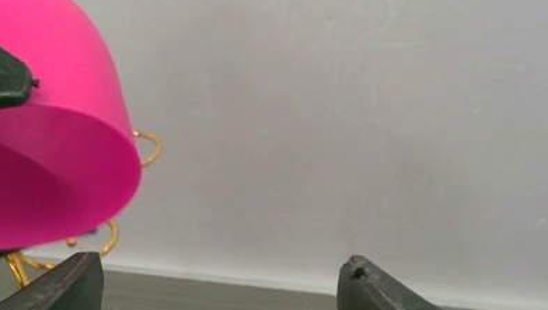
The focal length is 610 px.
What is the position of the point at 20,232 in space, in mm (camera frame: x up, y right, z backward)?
(-29, -95, -219)

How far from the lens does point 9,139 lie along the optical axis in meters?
0.182

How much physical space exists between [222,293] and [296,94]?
285mm

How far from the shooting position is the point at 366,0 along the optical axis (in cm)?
62.1

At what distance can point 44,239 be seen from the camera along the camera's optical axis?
225 mm

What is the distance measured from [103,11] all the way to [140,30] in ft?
0.155

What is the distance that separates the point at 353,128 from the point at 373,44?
0.099m

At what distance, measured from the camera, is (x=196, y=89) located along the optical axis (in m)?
0.701

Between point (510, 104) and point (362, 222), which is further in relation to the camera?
point (362, 222)

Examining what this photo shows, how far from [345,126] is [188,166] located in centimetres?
20.2

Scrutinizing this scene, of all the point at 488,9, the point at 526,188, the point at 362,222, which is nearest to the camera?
the point at 488,9

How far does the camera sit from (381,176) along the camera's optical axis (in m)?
0.714

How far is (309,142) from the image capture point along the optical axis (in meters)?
0.709

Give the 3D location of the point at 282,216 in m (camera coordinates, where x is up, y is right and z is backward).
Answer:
(-0.079, 0.009, -0.766)

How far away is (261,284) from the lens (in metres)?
0.802

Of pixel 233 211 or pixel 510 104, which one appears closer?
pixel 510 104

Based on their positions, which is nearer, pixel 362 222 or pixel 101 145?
pixel 101 145

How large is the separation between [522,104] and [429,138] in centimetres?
9.7

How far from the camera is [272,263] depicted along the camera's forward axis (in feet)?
2.641

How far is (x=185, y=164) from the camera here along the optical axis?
2.478ft

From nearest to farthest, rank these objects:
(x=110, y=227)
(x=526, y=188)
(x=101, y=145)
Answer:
1. (x=101, y=145)
2. (x=526, y=188)
3. (x=110, y=227)

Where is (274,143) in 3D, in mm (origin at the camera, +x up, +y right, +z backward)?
(12, -1, -719)

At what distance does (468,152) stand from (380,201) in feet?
0.377
